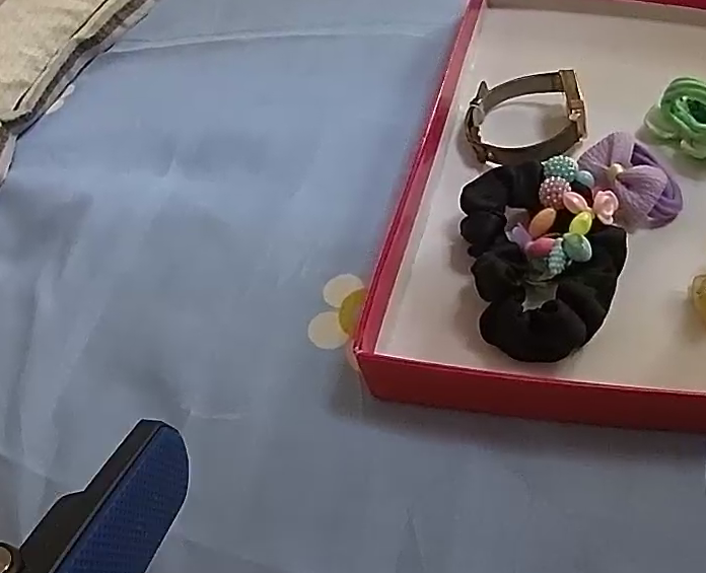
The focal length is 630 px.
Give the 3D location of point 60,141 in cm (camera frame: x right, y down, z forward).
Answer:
(-19.2, -8.9, 36.7)

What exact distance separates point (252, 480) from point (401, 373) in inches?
2.55

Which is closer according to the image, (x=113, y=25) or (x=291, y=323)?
(x=291, y=323)

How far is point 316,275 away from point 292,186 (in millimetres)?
59

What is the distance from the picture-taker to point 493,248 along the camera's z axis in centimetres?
22.8

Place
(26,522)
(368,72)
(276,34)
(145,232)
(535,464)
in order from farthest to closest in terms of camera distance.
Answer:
(276,34) → (368,72) → (145,232) → (26,522) → (535,464)

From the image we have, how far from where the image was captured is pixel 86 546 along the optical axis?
80 millimetres

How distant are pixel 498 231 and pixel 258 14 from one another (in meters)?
0.28

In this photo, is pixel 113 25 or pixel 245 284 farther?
pixel 113 25

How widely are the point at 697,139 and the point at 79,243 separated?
0.31m

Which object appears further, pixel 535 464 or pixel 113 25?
pixel 113 25

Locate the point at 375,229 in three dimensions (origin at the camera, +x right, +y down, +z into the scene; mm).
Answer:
(10, -24, 266)

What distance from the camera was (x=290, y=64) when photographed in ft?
1.19

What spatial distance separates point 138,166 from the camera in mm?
331

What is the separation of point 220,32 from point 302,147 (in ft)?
0.52

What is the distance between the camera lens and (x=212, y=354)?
0.24 metres

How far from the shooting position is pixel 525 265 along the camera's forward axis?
0.22 metres

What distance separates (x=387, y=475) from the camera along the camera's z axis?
199 mm

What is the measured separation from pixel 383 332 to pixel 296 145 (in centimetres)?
12.9

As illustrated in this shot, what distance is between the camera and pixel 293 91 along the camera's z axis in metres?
0.35

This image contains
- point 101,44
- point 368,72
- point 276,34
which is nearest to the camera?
point 368,72

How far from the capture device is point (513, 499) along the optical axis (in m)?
0.18

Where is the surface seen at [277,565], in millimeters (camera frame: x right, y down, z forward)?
(-27, 90, 189)
